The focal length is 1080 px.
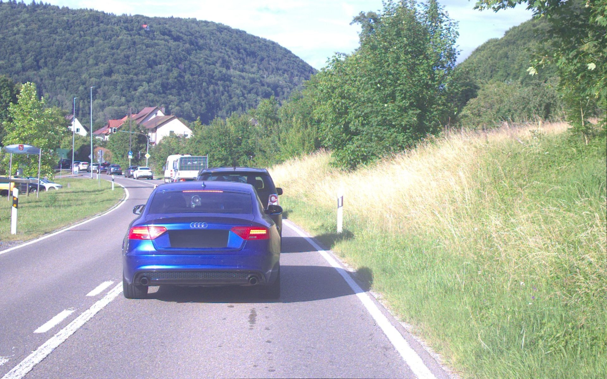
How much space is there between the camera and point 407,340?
9.85m

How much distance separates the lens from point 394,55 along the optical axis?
46543 mm

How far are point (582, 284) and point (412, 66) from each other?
111 feet

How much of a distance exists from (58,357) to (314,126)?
225 ft

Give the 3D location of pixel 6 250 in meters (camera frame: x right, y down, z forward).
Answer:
(-5.37, 1.18, 19.73)

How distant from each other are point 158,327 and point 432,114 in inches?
1456

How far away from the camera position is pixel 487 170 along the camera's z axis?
3005cm

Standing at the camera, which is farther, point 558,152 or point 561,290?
point 558,152

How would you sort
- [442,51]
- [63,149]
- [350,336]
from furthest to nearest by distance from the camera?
[63,149] > [442,51] > [350,336]

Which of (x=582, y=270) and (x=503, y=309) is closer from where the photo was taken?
(x=503, y=309)

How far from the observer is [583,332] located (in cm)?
858

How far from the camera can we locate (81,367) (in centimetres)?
826

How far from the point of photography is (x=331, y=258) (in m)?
19.1

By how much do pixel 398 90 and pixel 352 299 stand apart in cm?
3367

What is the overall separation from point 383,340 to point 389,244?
8786 millimetres

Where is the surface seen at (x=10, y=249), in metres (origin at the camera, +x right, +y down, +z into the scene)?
(-5.52, 1.21, 20.52)

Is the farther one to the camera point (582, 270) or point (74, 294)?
point (74, 294)

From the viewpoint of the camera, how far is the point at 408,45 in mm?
45707

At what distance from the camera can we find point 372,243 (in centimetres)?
1950

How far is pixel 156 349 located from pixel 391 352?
2004 millimetres

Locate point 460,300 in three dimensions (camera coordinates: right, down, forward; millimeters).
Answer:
(1663, 1196, 11318)

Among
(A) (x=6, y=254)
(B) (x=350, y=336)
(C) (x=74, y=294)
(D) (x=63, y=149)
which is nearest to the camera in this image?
(B) (x=350, y=336)

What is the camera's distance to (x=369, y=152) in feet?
176
